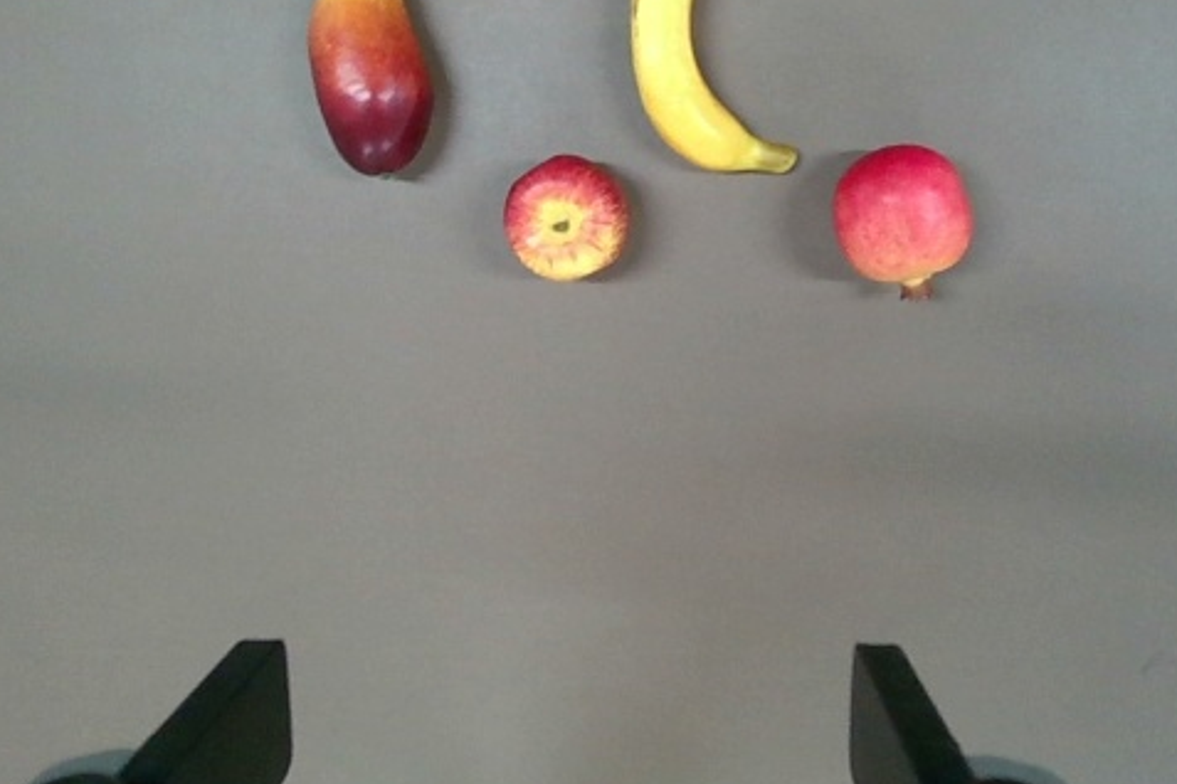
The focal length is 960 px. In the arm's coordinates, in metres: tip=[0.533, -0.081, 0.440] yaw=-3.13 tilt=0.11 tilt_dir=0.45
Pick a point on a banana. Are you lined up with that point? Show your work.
Banana: pixel (684, 112)
Going straight down, the gripper lands at: (685, 336)
Offset right in the image: about 0.004 m
Offset up in the image: about 0.134 m
Image right, in the arm's axes = (cos(yaw), sin(yaw)) = (cos(-3.13), sin(-3.13)) = (-1.000, -0.012)
Image up, in the arm's axes = (-sin(yaw), cos(yaw)) = (0.012, -1.000)
Move = offset right * image right + offset up * image up = 0.004 * (-1.000, -0.012) + 0.134 * (0.012, -1.000) = (-0.002, -0.134) m
Target = tip + move = (0.533, -0.081) + (-0.002, -0.134) = (0.531, -0.215) m
Distance to move = sqrt((-0.002)^2 + (-0.134)^2) = 0.134 m
Lined up (within 0.02 m)? 0.134 >= 0.02, so no
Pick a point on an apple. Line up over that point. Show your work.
Apple: pixel (563, 218)
Going straight down, the gripper lands at: (685, 336)
Offset right in the image: about -0.064 m
Offset up in the image: about 0.076 m
Image right, in the arm's axes = (cos(yaw), sin(yaw)) = (cos(-3.13), sin(-3.13)) = (-1.000, -0.012)
Image up, in the arm's axes = (-sin(yaw), cos(yaw)) = (0.012, -1.000)
Move = offset right * image right + offset up * image up = -0.064 * (-1.000, -0.012) + 0.076 * (0.012, -1.000) = (0.065, -0.075) m
Target = tip + move = (0.533, -0.081) + (0.065, -0.075) = (0.598, -0.156) m
Distance to move = sqrt(0.065^2 + (-0.075)^2) = 0.099 m
Lined up already (within 0.02 m)? 0.099 >= 0.02, so no
